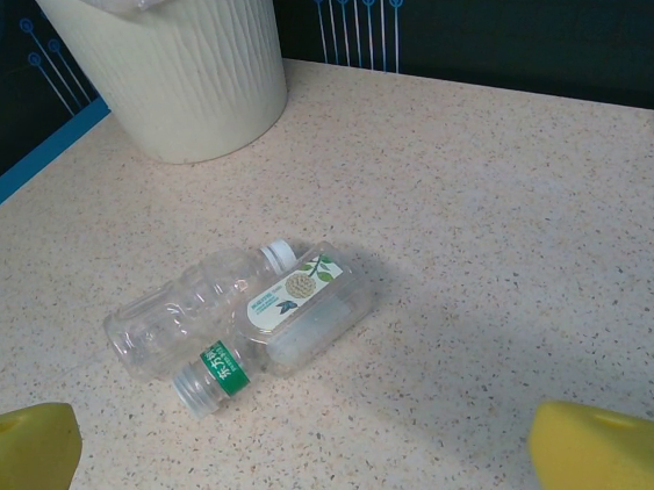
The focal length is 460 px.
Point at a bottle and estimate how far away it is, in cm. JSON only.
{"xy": [279, 328], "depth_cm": 32.4}
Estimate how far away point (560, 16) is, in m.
0.46
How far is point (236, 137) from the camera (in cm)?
54.1
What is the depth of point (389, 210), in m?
0.45
